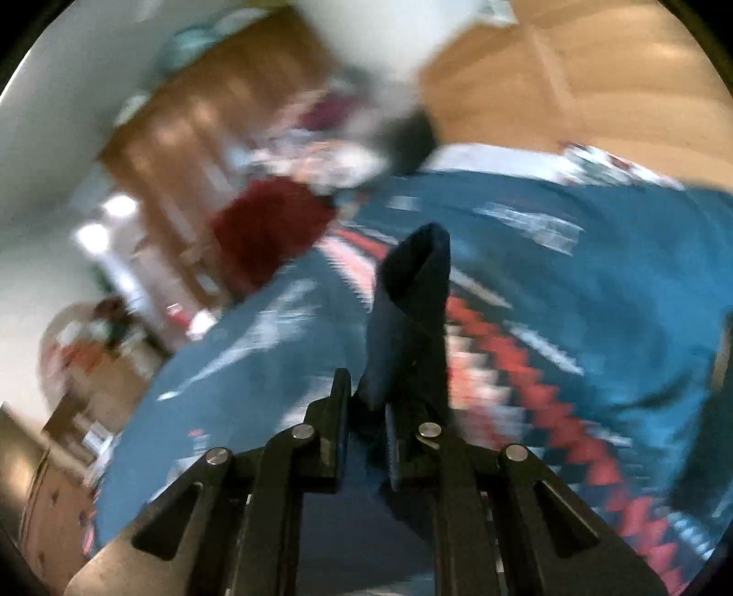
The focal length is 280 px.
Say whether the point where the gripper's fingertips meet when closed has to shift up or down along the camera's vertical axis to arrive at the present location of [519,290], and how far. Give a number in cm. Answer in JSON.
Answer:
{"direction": "up", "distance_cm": 5.4}

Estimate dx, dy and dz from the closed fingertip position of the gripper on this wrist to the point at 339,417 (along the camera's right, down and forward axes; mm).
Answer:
(-9, 0, -41)

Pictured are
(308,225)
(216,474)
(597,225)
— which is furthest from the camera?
(308,225)

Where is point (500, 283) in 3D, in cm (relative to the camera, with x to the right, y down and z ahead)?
(15.8, -2.7, 30.1)

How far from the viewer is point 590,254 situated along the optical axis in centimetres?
18.9

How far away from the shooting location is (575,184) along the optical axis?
0.227m

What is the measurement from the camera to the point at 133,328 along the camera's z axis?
1.799 meters

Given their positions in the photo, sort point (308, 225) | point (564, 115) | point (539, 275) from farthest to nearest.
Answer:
1. point (308, 225)
2. point (564, 115)
3. point (539, 275)

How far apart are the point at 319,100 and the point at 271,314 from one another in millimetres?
1256

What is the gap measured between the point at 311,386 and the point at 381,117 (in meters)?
1.140

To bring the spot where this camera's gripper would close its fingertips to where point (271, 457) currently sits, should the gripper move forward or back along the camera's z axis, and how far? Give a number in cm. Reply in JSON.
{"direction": "back", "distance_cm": 6.2}

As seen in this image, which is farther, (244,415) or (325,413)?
(244,415)

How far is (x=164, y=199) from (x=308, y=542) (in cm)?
214.3

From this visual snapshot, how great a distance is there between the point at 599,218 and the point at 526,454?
0.243 meters

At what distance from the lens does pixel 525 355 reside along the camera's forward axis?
26.4 centimetres

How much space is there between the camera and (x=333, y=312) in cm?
58.1

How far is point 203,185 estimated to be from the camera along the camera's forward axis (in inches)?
61.91

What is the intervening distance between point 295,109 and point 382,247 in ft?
3.968

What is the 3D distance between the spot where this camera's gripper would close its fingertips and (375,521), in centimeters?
19.5

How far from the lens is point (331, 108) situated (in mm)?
1215

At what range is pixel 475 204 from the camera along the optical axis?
1.280 ft

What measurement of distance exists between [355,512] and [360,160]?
4.040 feet

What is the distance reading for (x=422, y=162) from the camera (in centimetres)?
101.9

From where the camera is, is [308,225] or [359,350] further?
[308,225]

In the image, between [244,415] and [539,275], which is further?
[244,415]

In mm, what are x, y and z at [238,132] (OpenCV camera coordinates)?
(-842, -1159, 1477)

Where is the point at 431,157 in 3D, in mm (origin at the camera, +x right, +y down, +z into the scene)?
(253, -567, 947)
